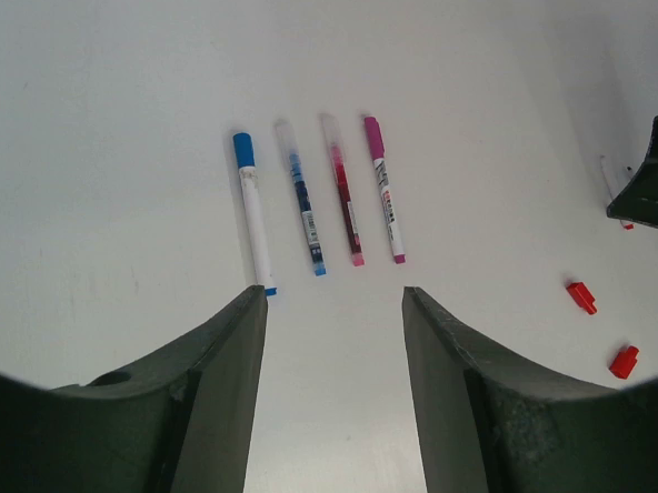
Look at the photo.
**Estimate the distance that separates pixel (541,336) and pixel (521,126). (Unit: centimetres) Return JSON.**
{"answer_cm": 21.8}

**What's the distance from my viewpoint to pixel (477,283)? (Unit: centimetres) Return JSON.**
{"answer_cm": 40.9}

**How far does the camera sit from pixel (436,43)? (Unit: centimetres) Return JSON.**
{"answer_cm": 44.6}

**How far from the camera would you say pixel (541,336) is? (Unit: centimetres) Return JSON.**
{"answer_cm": 41.3}

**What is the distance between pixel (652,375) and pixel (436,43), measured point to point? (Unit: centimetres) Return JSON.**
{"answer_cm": 40.7}

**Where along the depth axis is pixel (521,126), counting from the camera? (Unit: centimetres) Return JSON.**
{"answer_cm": 44.8}

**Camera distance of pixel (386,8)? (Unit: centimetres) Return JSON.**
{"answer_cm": 44.2}

